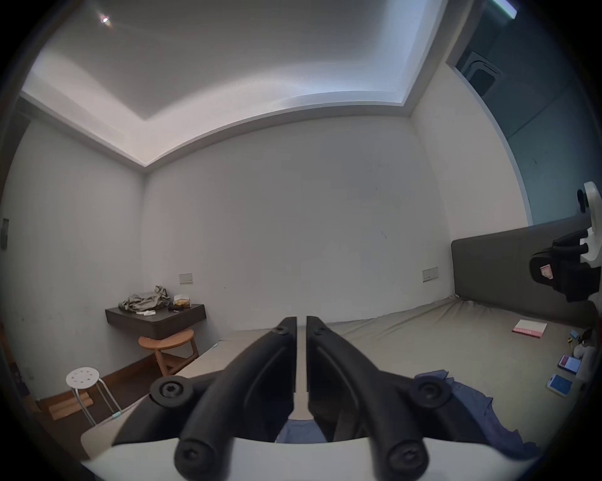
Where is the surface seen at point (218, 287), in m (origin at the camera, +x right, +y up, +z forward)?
(-0.725, -0.409, 1.420)

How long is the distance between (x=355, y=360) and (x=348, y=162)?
5.163 feet

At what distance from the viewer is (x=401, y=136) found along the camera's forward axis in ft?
4.533

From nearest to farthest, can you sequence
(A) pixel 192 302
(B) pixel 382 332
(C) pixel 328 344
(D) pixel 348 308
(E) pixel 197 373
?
(C) pixel 328 344
(E) pixel 197 373
(B) pixel 382 332
(D) pixel 348 308
(A) pixel 192 302

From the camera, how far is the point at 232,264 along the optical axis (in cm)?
142.3

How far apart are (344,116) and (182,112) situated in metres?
1.829

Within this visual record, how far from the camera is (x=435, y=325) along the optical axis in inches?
32.90

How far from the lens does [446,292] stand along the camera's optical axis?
3.961 ft

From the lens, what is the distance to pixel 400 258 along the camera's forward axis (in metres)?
1.291

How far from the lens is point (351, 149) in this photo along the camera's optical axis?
141.4cm

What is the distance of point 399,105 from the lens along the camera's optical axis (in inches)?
49.64

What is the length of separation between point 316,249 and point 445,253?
1.171 metres

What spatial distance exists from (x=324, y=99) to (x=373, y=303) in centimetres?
193.4

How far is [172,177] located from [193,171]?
0.328 meters

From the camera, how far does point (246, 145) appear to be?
4.978ft

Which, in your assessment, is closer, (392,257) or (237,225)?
(392,257)

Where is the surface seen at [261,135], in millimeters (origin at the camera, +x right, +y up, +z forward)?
(-386, 1036, 1513)

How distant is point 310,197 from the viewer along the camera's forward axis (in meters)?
1.407

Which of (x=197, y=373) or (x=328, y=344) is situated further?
(x=197, y=373)

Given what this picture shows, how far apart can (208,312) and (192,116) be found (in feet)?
6.962

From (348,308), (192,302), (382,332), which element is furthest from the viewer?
(192,302)

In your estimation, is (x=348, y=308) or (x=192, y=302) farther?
(x=192, y=302)

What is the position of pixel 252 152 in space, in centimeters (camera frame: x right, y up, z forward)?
(-45.7, 83.6, 150.2)
